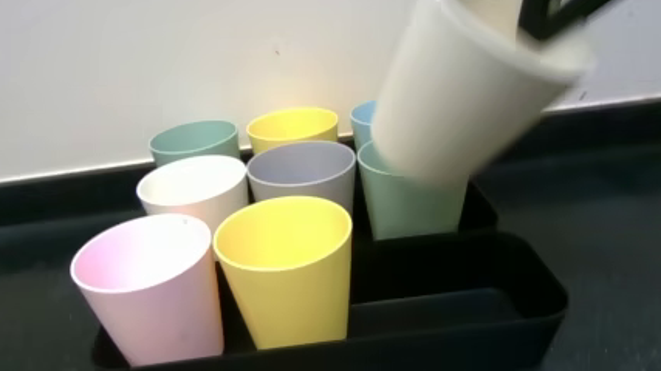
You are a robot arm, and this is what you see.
Prompt: Please work out how wide the pink cup at (112, 272) is.
Response: About 6.4 cm

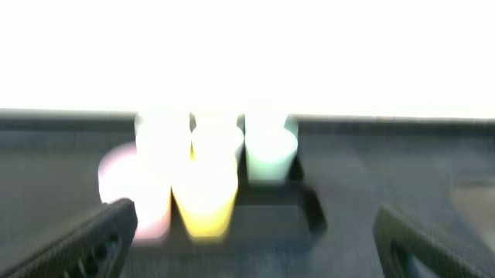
Prompt: Please work out how wide the white cup at (275, 162) is.
Response: About 6.8 cm

